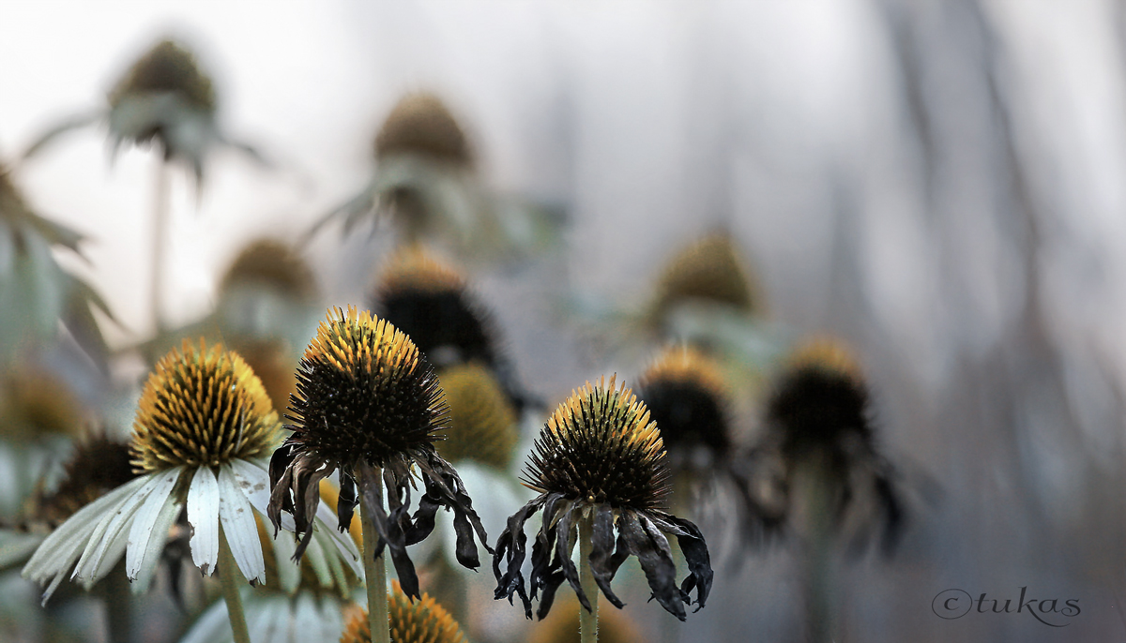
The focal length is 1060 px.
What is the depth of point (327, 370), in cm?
21.9
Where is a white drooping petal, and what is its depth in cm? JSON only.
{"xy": [73, 539], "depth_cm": 23.5}
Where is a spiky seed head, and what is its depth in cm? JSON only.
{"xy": [364, 391], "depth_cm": 21.6}
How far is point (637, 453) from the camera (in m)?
0.22
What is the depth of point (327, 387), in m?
0.22
